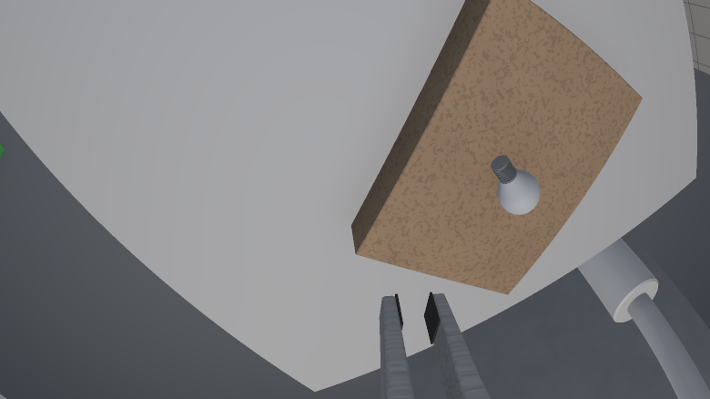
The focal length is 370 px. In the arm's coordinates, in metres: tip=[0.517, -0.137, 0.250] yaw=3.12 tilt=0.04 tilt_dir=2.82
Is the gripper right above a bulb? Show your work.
Bulb: pixel (515, 187)
Where the gripper would land: (360, 133)
Gap right in the image ~ 0.097 m
Gap up in the image ~ -0.011 m
Image right, in the arm's axes = (cos(yaw), sin(yaw)) = (cos(3.12), sin(3.12)) = (-1.000, 0.022)
Image up, in the arm's axes = (-sin(yaw), cos(yaw)) = (-0.022, -1.000)
Move = gap right * image right + gap up * image up = 0.097 * (-1.000, 0.022) + (-0.011) * (-0.022, -1.000) = (-0.097, 0.013) m
New position = tip + move = (0.517, -0.137) + (-0.097, 0.013) = (0.420, -0.124) m
Distance to move = sqrt((-0.097)**2 + 0.013**2) = 0.098 m
Lined up (within 0.02 m)? 0.098 >= 0.02, so no
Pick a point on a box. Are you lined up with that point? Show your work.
Box: pixel (480, 117)
Where the gripper would land: (360, 133)
Gap right in the image ~ 0.074 m
Gap up in the image ~ 0.029 m
Image right, in the arm's axes = (cos(yaw), sin(yaw)) = (cos(3.12), sin(3.12)) = (-1.000, 0.022)
Image up, in the arm's axes = (-sin(yaw), cos(yaw)) = (-0.022, -1.000)
Move = gap right * image right + gap up * image up = 0.074 * (-1.000, 0.022) + 0.029 * (-0.022, -1.000) = (-0.075, -0.027) m
New position = tip + move = (0.517, -0.137) + (-0.075, -0.027) = (0.442, -0.164) m
Distance to move = sqrt((-0.075)**2 + (-0.027)**2) = 0.080 m
Lined up (within 0.02 m)? 0.080 >= 0.02, so no
